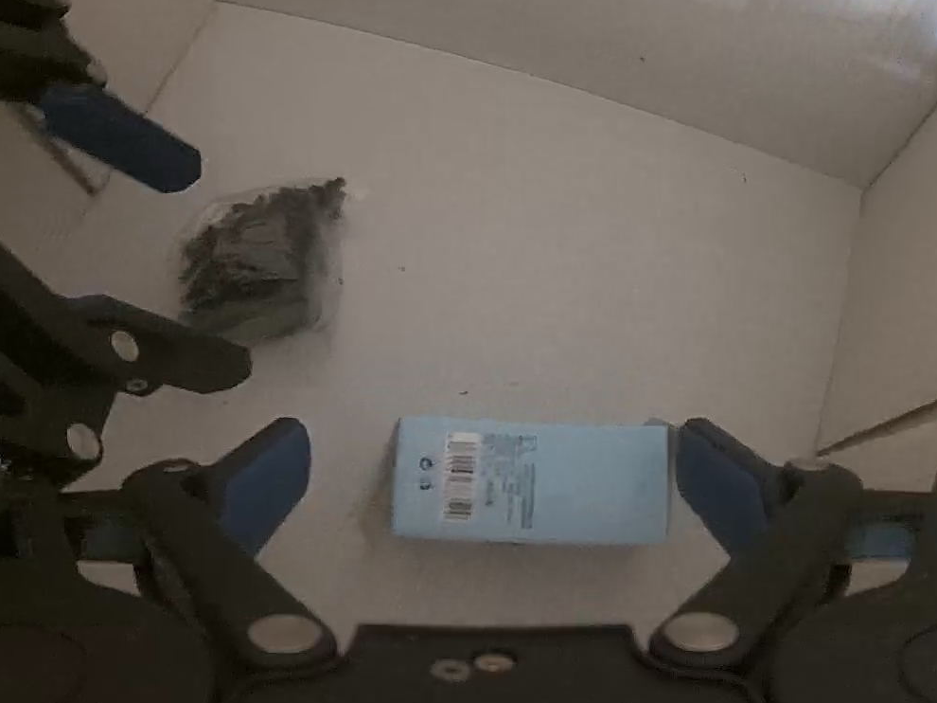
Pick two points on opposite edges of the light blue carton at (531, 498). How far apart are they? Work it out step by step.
Real size ≈ 3.1 cm
Endpoints: (530, 544), (533, 423)
Apparent size = √((533 - 530)² + (544 - 423)²) = 121 px
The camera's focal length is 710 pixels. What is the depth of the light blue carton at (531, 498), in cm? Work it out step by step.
Distance = focal length · real size / apparent size = 710 · 3.1 / 121 = 18.2 cm
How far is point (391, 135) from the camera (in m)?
0.247
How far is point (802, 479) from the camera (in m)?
0.087
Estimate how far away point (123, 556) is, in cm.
7.3
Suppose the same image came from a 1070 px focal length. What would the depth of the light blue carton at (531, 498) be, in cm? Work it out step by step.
Distance = focal length · real size / apparent size = 1070 · 3.1 / 121 = 27.4 cm
